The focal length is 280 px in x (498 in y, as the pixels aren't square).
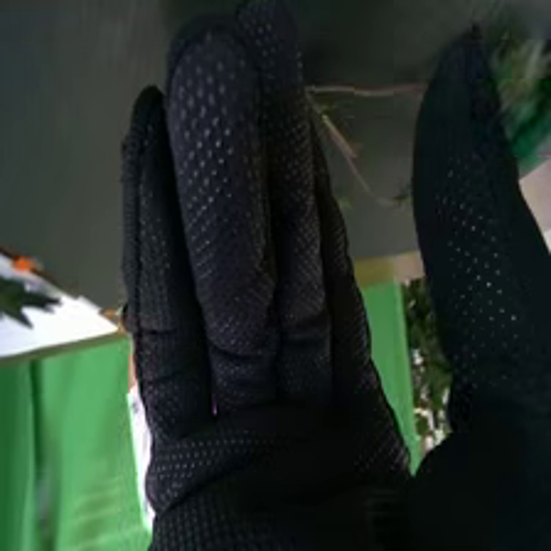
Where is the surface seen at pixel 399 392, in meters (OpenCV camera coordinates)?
(0.533, 0.293, 1.215)

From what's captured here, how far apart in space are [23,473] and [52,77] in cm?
144.9

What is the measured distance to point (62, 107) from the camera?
11.5cm

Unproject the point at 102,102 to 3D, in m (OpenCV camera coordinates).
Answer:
(-0.076, -0.041, 0.118)

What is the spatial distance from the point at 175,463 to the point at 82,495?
138.6 centimetres

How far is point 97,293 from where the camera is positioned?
26.5 cm

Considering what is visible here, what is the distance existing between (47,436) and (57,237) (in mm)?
1296

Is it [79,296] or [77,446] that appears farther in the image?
[77,446]

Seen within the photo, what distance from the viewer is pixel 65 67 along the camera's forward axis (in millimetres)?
104

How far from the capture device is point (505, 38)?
138 millimetres

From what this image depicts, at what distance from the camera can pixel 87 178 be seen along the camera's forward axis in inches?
5.84

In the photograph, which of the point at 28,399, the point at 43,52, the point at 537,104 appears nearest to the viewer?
the point at 43,52

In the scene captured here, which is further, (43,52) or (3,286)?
(3,286)

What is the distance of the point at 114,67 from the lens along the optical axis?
10.9cm

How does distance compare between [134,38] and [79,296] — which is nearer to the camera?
[134,38]

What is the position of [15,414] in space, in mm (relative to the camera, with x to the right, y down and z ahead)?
(-1032, 312, 1086)

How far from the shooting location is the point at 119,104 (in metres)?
0.12

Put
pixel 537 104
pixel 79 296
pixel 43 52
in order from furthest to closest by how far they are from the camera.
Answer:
pixel 79 296, pixel 537 104, pixel 43 52

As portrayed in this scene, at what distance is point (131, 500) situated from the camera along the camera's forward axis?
1.14 meters

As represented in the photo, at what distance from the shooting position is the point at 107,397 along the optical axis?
1162mm

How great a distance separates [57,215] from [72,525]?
1317mm

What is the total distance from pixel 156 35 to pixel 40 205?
0.352ft

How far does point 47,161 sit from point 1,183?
0.03 meters
